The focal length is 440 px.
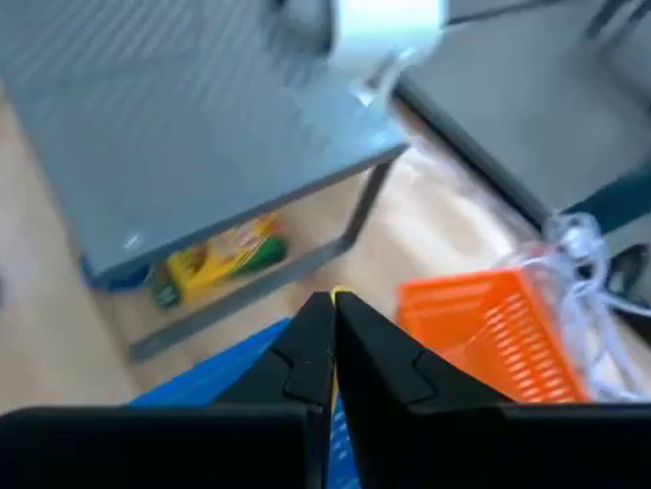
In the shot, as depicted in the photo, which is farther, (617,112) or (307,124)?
(617,112)

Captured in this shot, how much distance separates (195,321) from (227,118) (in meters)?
0.160

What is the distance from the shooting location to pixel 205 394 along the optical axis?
29.1 centimetres

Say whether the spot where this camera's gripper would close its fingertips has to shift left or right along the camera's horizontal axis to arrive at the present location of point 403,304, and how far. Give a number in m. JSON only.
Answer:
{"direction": "right", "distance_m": 0.054}

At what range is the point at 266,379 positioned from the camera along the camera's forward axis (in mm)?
64

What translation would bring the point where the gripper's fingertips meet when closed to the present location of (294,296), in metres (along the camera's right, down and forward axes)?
(-0.031, 0.027, 0.267)

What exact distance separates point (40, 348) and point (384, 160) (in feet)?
0.919

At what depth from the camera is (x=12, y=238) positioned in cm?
34.7

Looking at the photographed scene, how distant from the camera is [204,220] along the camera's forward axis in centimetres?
23.6

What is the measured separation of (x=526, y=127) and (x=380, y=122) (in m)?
2.056

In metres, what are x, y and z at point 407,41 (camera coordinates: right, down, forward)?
(0.074, -0.185, 0.404)

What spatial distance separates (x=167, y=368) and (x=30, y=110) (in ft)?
0.638

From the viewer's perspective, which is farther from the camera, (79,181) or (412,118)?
(412,118)

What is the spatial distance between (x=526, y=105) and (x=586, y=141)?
0.321 meters

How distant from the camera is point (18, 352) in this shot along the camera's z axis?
30.3 cm

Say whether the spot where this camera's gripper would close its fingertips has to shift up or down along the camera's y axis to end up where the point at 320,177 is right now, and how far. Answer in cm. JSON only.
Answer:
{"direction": "up", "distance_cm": 5.9}

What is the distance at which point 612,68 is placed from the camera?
255.6 centimetres

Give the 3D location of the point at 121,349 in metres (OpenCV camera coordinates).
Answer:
(-0.152, 0.078, 0.320)

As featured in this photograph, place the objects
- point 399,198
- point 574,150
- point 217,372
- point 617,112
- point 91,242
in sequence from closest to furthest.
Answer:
1. point 91,242
2. point 217,372
3. point 399,198
4. point 574,150
5. point 617,112

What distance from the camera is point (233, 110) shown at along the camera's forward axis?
0.288 m

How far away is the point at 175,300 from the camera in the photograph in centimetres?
34.8

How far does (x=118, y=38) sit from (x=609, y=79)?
2.872 meters

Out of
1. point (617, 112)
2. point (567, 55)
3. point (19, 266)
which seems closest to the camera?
point (19, 266)

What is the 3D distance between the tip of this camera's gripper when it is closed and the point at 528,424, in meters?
0.075

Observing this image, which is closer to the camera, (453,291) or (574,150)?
(453,291)

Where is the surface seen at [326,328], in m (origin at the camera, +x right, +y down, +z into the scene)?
(0.000, 0.016, 0.084)

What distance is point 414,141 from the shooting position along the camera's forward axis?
51.1 centimetres
